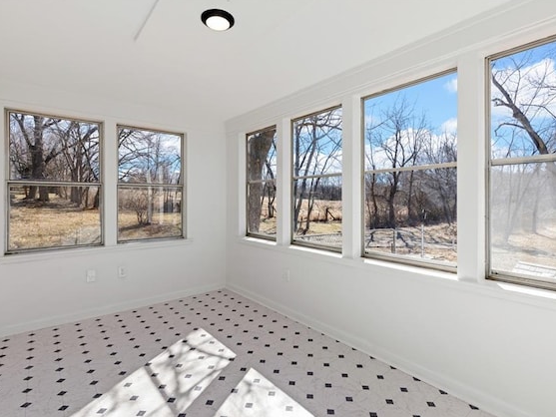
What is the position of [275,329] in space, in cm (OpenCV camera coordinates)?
(-3, 131, 337)

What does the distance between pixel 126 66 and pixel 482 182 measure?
315cm

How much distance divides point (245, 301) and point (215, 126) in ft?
8.66

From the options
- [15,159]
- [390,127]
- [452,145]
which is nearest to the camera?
[452,145]

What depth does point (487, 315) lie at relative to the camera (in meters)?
2.09

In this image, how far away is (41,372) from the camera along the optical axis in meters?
2.55

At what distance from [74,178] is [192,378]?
2.74 metres

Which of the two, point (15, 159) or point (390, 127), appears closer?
point (390, 127)

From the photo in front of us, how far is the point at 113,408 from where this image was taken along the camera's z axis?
212 cm

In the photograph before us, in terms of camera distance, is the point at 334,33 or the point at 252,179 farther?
the point at 252,179

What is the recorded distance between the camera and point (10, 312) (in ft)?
10.8

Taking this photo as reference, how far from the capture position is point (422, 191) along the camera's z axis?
262 cm

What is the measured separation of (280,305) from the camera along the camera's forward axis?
12.7 ft

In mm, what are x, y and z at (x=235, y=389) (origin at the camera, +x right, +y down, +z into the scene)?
(-318, 1350, 2329)

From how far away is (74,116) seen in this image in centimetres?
366

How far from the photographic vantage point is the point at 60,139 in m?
3.65

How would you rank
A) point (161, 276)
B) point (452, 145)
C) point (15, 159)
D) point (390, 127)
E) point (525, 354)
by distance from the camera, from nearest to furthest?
point (525, 354)
point (452, 145)
point (390, 127)
point (15, 159)
point (161, 276)

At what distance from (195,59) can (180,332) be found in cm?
270

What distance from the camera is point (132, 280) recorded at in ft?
13.4

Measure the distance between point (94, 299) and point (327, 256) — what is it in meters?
2.86

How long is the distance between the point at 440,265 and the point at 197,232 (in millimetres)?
3306

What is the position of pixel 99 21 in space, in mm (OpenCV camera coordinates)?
(-1245, -1306, 2182)

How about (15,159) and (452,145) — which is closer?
(452,145)
